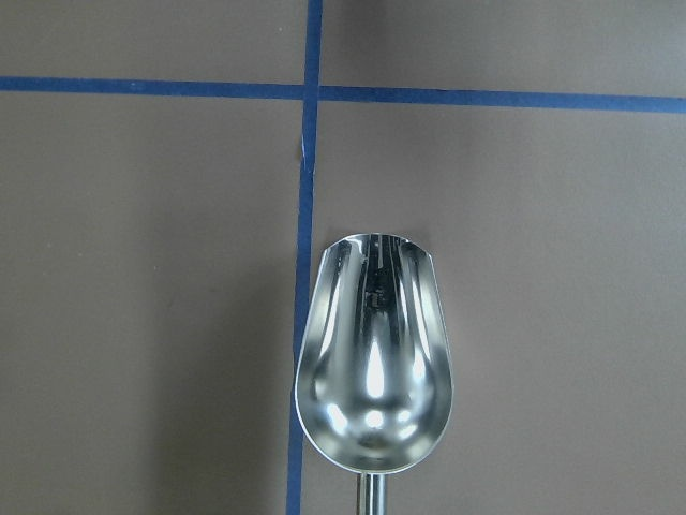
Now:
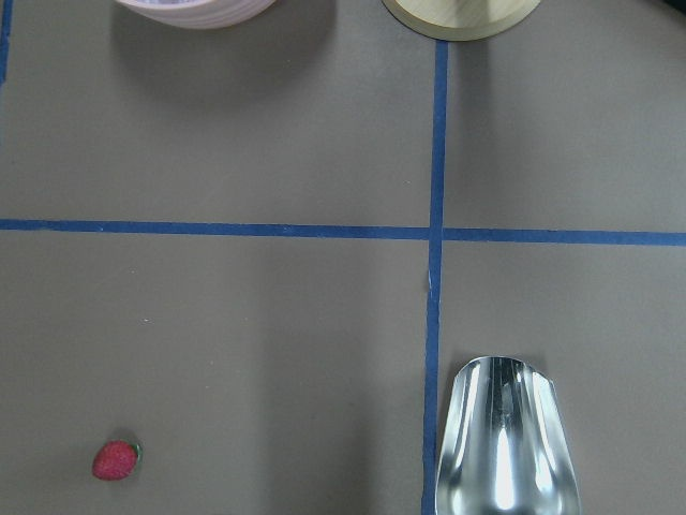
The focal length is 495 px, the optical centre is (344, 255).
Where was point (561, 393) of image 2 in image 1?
[444, 274]
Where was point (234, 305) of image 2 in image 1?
[73, 177]
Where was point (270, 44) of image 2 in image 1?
out of view
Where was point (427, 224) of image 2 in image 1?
[301, 81]
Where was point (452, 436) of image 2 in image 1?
[321, 319]
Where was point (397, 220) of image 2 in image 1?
[266, 76]
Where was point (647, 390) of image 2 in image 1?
[536, 269]
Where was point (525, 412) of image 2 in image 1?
[401, 294]
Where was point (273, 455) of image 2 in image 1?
[124, 349]
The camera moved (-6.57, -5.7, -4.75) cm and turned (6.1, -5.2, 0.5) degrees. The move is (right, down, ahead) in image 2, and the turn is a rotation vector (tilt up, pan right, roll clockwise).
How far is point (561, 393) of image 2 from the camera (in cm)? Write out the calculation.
Same point in image 1: (444, 274)
Lens distortion: small
Without the rotation = (444, 274) rotated by (-6.1, 5.2, -0.5) degrees = (493, 327)
Shift in x = 493 − 561 = -68 px
Pixels from centre = 493 − 344 = 149 px
Depth = (focal length × move right − pixels from centre × move ahead) ÷ shift = (495 × (-6.57) − 149 × (-4.75)) ÷ (-68) = (-3252.15 − (-707.75)) ÷ (-68) = -2544.4 ÷ (-68) = 37.4 cm
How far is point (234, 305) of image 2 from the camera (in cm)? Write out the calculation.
Same point in image 1: (73, 177)
Lens distortion: small
Without the rotation = (73, 177) rotated by (-6.1, 5.2, -0.5) degrees = (131, 235)
Shift in x = 131 − 234 = -103 px
Pixels from centre = 131 − 344 = -213 px
Depth = (focal length × move right − pixels from centre × move ahead) ÷ shift = (495 × (-6.57) − (-213) × (-4.75)) ÷ (-103) = (-3252.15 − 1011.75) ÷ (-103) = -4263.9 ÷ (-103) = 41.4 cm
